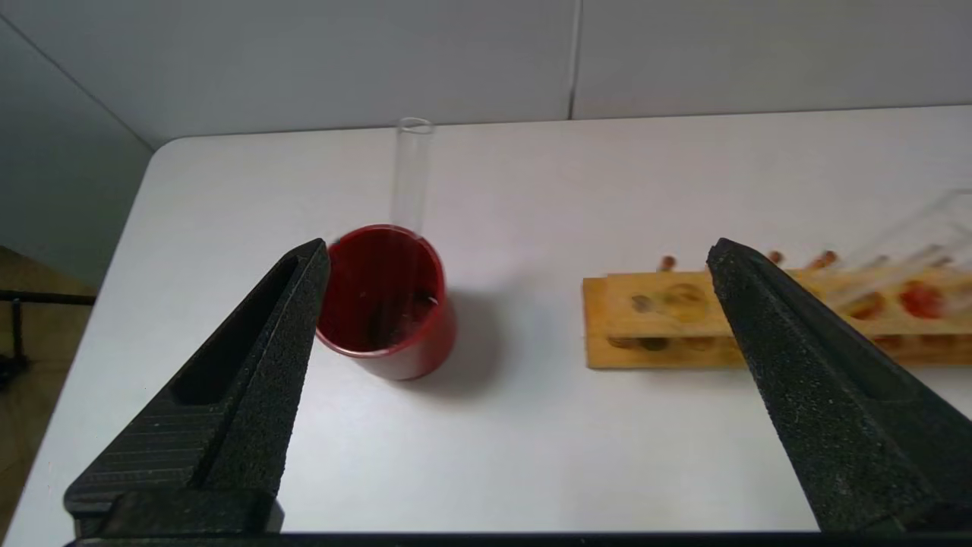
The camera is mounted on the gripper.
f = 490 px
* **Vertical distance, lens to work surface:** 346 millimeters
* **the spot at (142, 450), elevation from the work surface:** 279 millimeters
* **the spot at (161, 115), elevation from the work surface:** 33 millimeters
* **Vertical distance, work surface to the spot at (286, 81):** 65 millimeters
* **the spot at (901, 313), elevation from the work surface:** 89 millimeters
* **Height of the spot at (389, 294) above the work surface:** 19 millimeters
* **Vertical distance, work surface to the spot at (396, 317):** 0 millimeters
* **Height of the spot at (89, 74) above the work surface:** 86 millimeters
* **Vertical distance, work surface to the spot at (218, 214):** 0 millimeters
